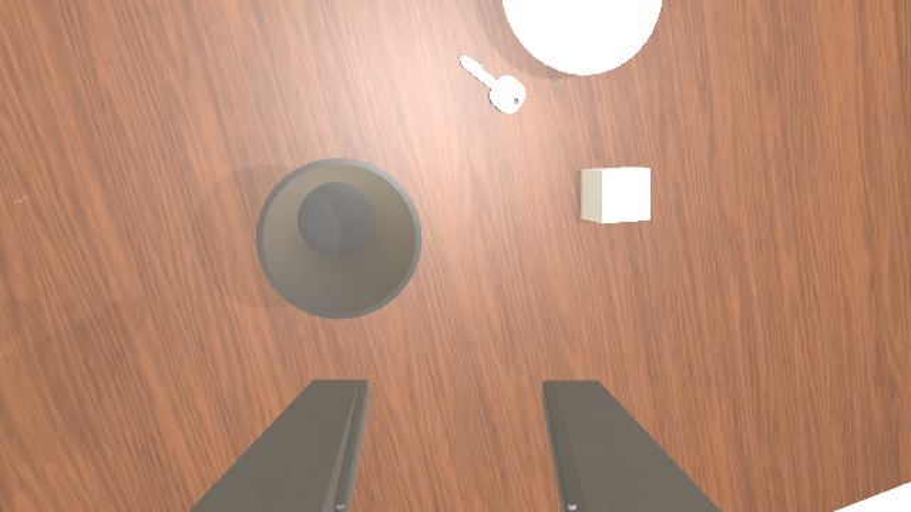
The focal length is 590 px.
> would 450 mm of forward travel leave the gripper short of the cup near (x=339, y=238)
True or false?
false
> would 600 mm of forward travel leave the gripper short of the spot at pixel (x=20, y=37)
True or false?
false
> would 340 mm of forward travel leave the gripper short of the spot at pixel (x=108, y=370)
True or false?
false
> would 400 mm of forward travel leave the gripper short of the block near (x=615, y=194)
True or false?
false
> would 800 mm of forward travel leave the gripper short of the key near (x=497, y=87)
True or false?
false
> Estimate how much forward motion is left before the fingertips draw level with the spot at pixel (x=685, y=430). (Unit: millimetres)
Estimated 261 mm.
